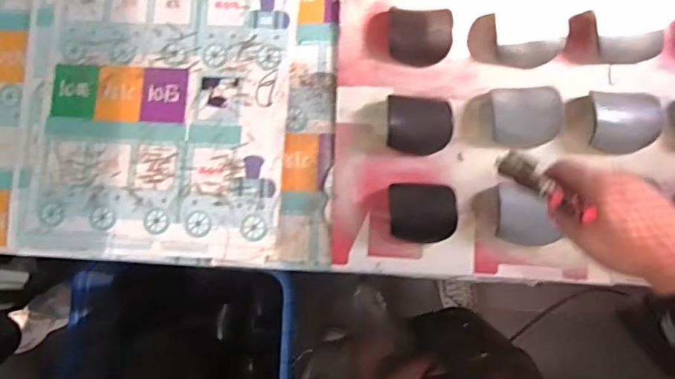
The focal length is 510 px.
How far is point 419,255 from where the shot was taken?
0.729 metres

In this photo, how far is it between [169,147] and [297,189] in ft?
0.695

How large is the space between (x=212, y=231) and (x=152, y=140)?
17.4 cm

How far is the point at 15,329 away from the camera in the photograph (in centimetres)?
142.8

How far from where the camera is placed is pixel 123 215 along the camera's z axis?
778 mm

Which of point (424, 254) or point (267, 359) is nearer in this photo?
point (424, 254)

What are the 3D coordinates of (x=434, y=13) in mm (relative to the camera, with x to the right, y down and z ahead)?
(140, -254, 735)

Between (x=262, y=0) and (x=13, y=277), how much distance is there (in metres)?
1.197

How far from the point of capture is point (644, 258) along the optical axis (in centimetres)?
40.4

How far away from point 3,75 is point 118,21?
0.211 metres

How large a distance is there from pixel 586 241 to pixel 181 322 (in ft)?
3.533

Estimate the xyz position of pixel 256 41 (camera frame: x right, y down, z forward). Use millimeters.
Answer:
(-126, -229, 790)

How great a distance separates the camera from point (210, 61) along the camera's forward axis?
0.794 metres

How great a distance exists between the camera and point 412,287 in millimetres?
1428

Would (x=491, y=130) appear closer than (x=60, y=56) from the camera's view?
Yes

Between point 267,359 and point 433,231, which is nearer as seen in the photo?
point 433,231

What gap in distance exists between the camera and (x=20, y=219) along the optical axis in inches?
31.29

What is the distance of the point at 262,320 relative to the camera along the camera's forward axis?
4.423ft

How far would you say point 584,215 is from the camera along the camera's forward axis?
0.424 m

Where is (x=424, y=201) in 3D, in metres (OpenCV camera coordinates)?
(0.119, 0.017, 0.702)

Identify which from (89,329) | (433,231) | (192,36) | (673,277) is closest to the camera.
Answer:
(673,277)

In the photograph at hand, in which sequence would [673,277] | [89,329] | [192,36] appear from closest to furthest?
[673,277]
[192,36]
[89,329]

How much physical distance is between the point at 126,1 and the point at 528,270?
74.6 centimetres
